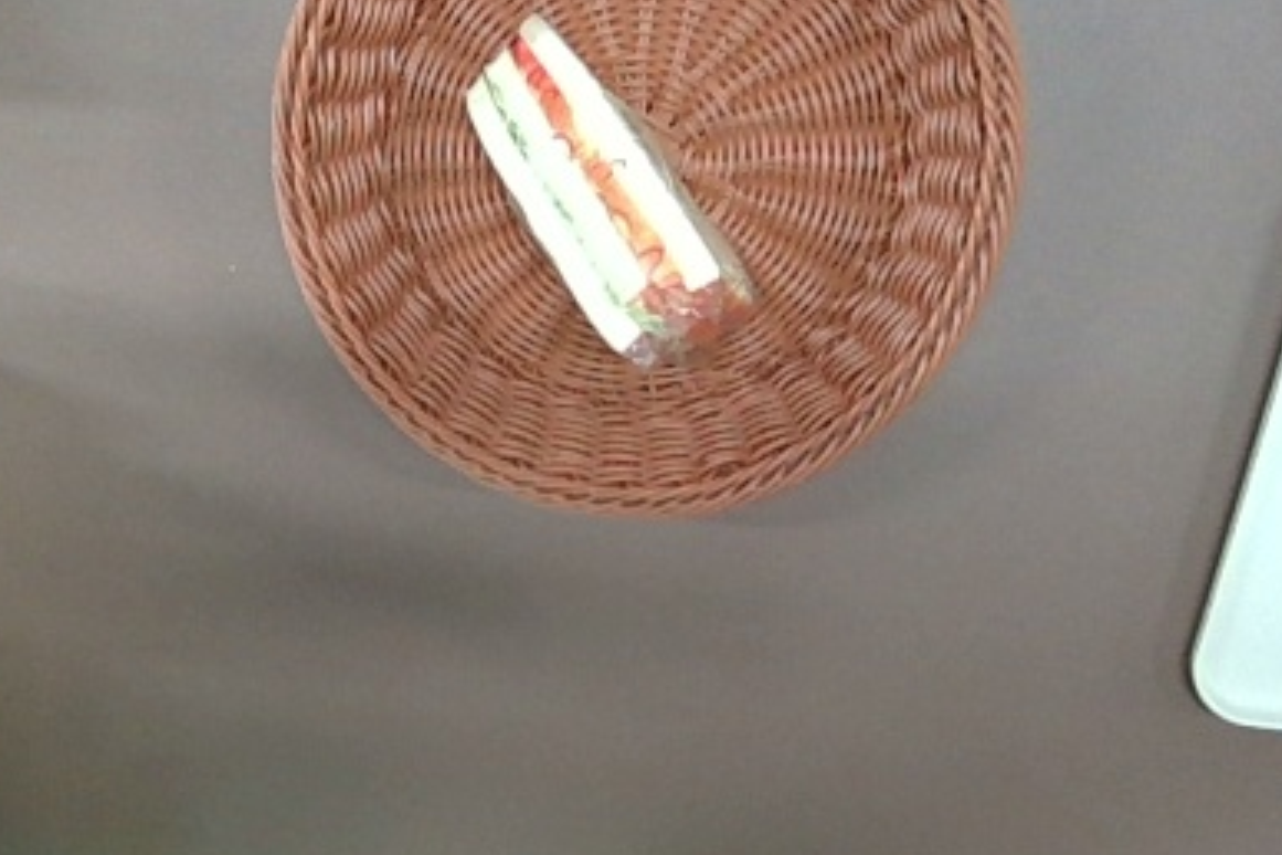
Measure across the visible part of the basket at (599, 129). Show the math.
Actual size ~ 28.6 cm
Opposite edges: (276, 129), (1018, 129)
Size in pixels = 1018 - 276 = 742 px
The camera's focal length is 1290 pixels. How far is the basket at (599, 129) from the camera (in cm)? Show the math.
Depth = focal length * actual size / size in pixels = 1290 * 28.6 / 742 = 49.7 cm
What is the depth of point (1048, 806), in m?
0.644
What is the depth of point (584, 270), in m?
0.462
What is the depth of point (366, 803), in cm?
67.7
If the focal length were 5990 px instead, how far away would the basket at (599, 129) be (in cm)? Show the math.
Depth = focal length * actual size / size in pixels = 5990 * 28.6 / 742 = 230.9 cm
